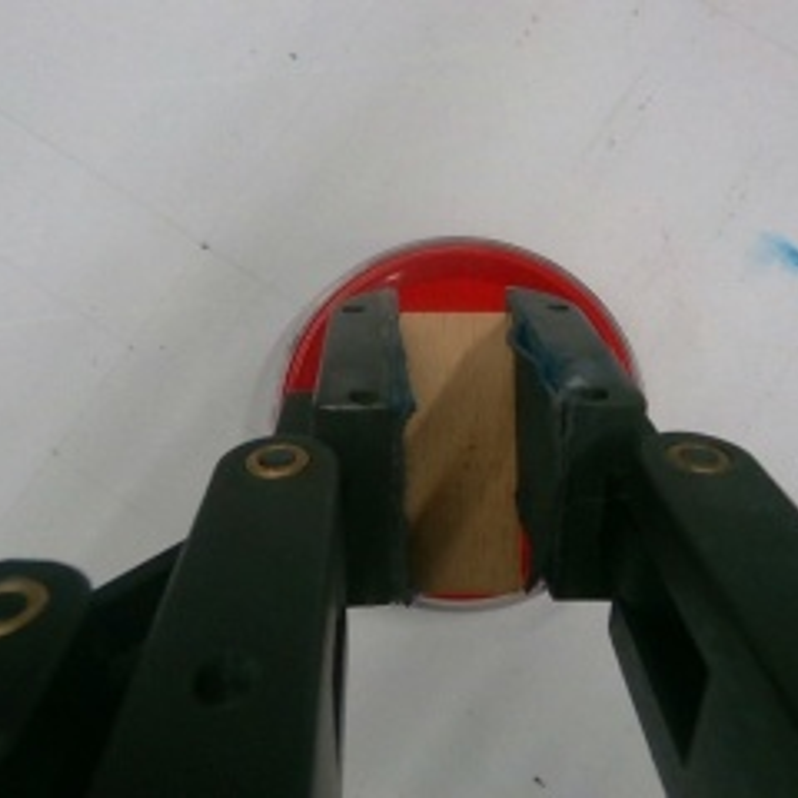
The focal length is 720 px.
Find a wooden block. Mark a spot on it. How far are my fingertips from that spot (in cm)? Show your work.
Where the fingertips would meet: at (444, 368), depth ≈ 10.8 cm
Wooden block: at (463, 520), depth ≈ 9.3 cm
Forward = object depth − fingertip depth = 9.3 − 10.8 = -1.5 cm
Right of the fingertips ≈ 0.2 cm
Down from the fingertips ≈ 2.0 cm
Distance = √(forward² + right² + down²) = √((-1.5)² + 0.2² + 2.0²) = 2.5 cm
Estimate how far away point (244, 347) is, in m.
0.171
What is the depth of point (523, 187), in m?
0.174
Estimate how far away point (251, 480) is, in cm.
7.2
